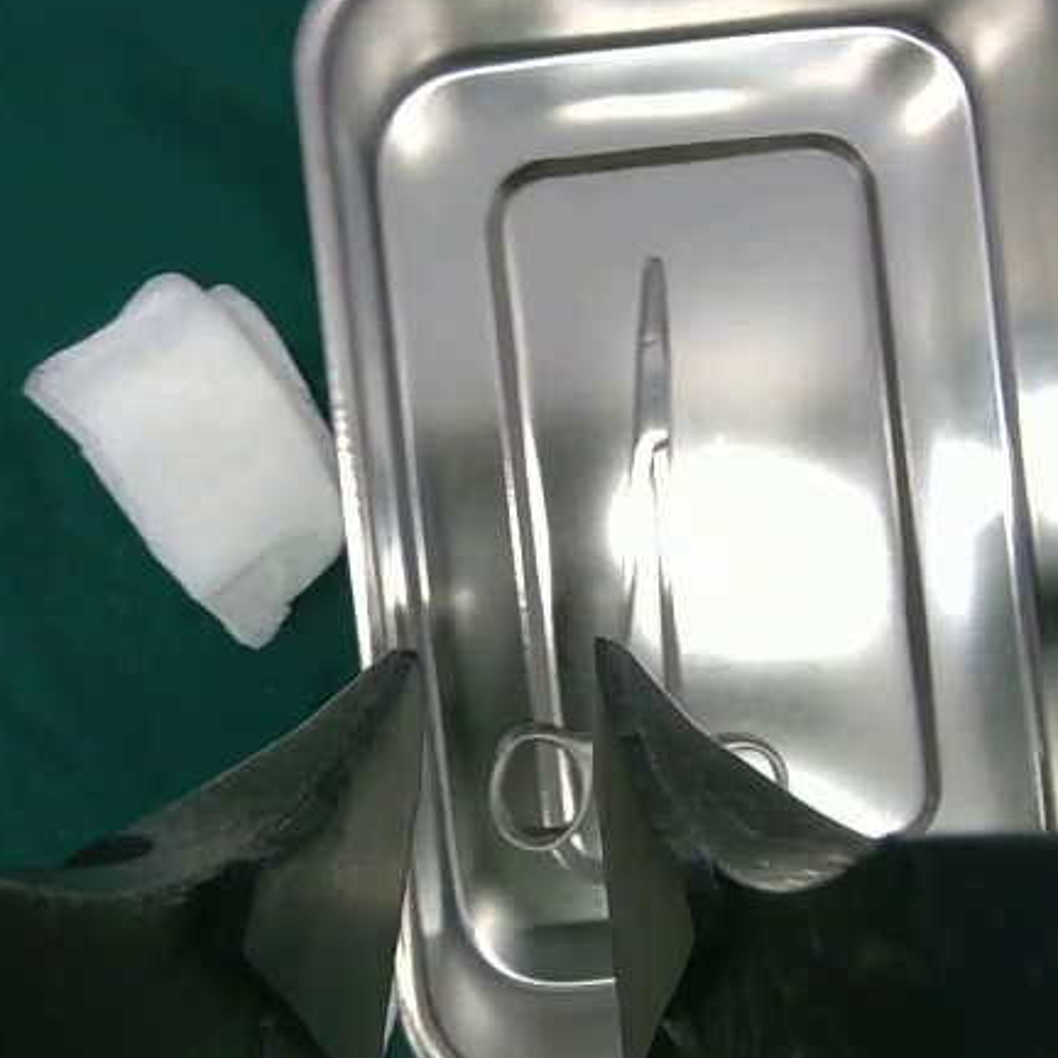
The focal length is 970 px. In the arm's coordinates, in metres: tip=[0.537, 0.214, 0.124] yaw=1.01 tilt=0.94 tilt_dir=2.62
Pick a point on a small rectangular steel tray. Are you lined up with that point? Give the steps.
Small rectangular steel tray: at (760, 216)
Going straight down, the gripper lands at: (539, 645)
Offset right in the picture ≈ 0.055 m
Offset up in the picture ≈ 0.101 m
Picture right, in the arm's axes = (cos(yaw), sin(yaw)) = (cos(1.01), sin(1.01)) = (0.532, 0.847)
Picture up, in the arm's axes = (-sin(yaw), cos(yaw)) = (-0.847, 0.532)
Move = offset right × picture right + offset up × picture up = 0.055 × (0.532, 0.847) + 0.101 × (-0.847, 0.532) = (-0.056, 0.100) m
New position = tip + move = (0.537, 0.214) + (-0.056, 0.100) = (0.481, 0.314) m
Distance to move = √((-0.056)² + 0.100²) = 0.115 m
Lined up (within 0.02 m)? 0.115 ≥ 0.02, so no
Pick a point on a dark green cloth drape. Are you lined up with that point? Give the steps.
Dark green cloth drape: at (3, 133)
Going straight down, the gripper lands at: (539, 645)
Offset right in the picture ≈ -0.131 m
Offset up in the picture ≈ 0.128 m
Picture right, in the arm's axes = (cos(yaw), sin(yaw)) = (cos(1.01), sin(1.01)) = (0.532, 0.847)
Picture up, in the arm's axes = (-sin(yaw), cos(yaw)) = (-0.847, 0.532)
Move = offset right × picture right + offset up × picture up = -0.131 × (0.532, 0.847) + 0.128 × (-0.847, 0.532) = (-0.178, -0.043) m
New position = tip + move = (0.537, 0.214) + (-0.178, -0.043) = (0.359, 0.171) m
Distance to move = √((-0.178)² + (-0.043)²) = 0.183 m
Lined up (within 0.02 m)? 0.183 ≥ 0.02, so no
